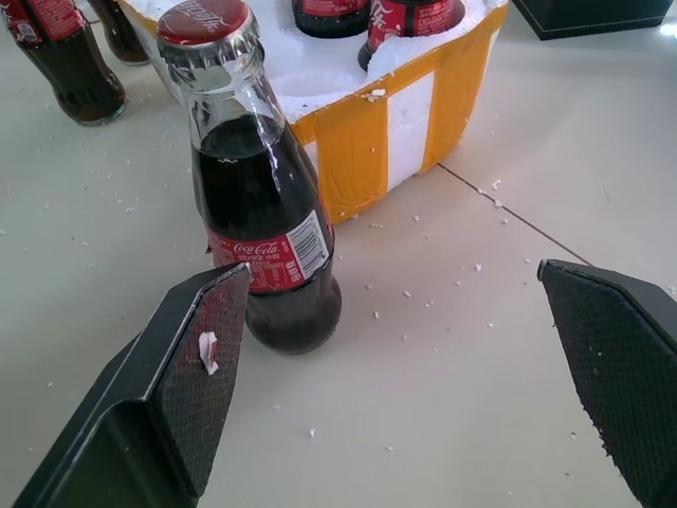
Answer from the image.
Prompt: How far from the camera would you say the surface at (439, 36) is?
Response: 9.5 inches.

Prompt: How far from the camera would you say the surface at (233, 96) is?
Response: 5.3 inches.

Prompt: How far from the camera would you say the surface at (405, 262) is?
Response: 11.2 inches.

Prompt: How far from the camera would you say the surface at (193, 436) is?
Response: 2.6 inches.

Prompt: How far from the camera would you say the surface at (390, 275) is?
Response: 11.0 inches.

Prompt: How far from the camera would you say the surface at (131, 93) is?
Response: 16.4 inches.

